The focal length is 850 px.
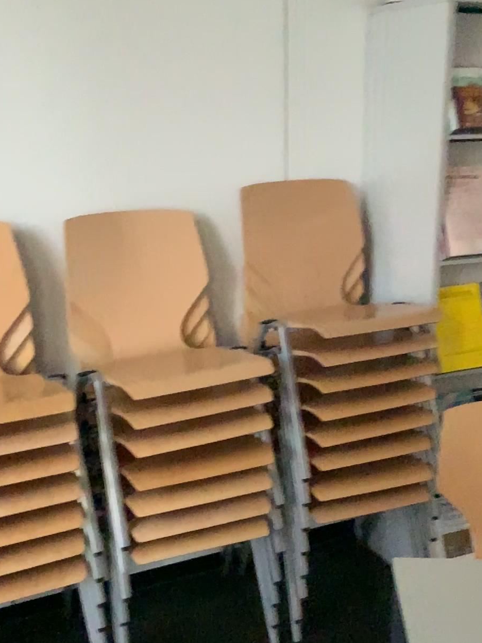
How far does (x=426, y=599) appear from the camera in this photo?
153 cm

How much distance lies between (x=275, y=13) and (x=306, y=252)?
730mm

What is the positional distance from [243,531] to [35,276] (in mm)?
952

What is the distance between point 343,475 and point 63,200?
3.78 ft

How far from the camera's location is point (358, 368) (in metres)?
2.43

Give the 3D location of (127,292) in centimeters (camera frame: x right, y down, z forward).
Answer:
(-33, -8, 252)

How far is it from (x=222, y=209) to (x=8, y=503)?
1.15m

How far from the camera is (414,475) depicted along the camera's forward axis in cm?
256

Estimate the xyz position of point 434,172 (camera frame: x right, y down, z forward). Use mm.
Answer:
(608, -465, 2679)

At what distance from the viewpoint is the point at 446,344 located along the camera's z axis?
2.71 m

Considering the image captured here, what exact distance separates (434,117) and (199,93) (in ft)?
2.36

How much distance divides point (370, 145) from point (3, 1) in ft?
3.84

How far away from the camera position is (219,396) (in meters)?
2.25

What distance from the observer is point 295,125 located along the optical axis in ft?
9.09

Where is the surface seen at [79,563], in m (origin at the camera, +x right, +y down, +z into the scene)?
(-0.43, 0.65, 2.24)

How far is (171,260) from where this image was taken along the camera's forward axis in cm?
258

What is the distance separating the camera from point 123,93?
2.52 metres

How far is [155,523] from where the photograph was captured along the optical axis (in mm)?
2285
